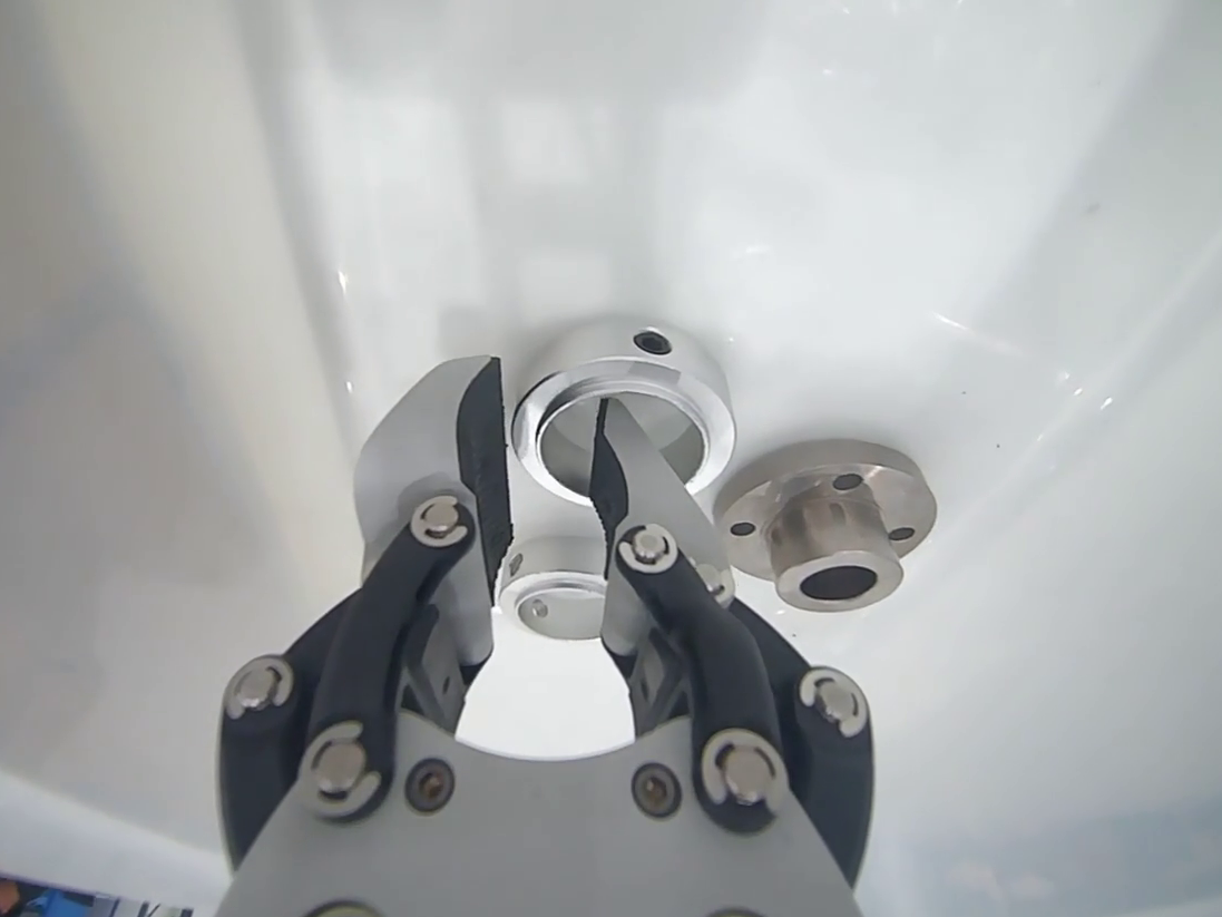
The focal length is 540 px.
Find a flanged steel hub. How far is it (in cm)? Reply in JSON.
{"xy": [827, 533], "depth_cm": 12.7}
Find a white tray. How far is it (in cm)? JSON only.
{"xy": [850, 152], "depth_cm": 8.7}
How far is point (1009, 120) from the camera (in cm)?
8.1
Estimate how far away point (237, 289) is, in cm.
11.5
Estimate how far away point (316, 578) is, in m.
0.197
